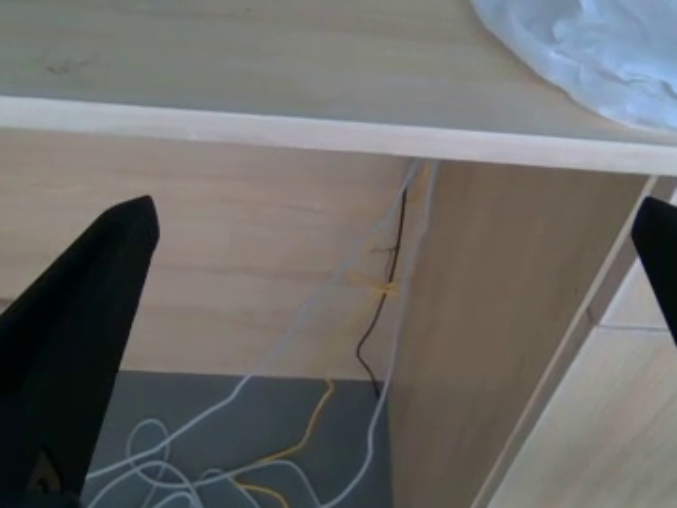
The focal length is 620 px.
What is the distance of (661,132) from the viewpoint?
306 mm

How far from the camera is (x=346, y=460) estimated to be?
1.129m

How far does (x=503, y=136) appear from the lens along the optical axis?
0.979 ft

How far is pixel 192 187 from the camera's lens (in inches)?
34.60

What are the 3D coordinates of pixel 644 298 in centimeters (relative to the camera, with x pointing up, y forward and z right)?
(-2.8, 38.5, 19.3)

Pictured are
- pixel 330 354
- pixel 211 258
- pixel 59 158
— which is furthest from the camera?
pixel 330 354

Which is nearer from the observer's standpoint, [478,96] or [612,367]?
[478,96]

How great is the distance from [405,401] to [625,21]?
797 millimetres

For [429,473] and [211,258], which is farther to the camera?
[211,258]

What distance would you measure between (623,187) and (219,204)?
2.080ft

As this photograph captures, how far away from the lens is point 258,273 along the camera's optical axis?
101.6cm

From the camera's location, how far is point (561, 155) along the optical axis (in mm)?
302

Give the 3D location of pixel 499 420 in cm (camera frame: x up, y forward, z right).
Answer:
(-15.7, 58.1, 15.1)

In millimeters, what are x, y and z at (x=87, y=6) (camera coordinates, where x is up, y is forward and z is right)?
(148, 366, -150)

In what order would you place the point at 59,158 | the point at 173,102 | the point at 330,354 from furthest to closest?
1. the point at 330,354
2. the point at 59,158
3. the point at 173,102

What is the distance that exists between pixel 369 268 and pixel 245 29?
66.8cm

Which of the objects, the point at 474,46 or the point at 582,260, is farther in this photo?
the point at 582,260

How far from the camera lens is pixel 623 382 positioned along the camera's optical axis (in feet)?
1.484

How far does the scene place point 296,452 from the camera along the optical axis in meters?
1.137

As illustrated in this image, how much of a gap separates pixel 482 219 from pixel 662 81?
0.366 m

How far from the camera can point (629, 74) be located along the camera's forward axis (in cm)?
30.1

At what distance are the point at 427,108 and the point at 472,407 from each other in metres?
0.435

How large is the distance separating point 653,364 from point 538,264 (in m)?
0.115
